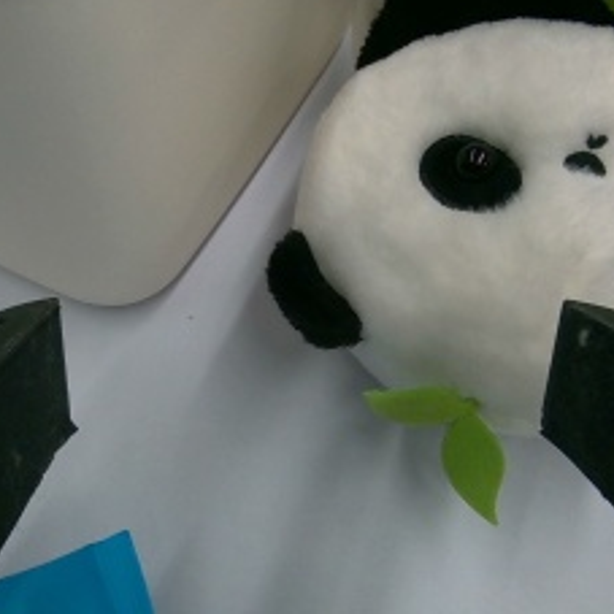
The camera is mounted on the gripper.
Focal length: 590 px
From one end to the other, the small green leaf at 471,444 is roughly 29 mm.
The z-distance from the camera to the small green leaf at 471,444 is 172 mm.
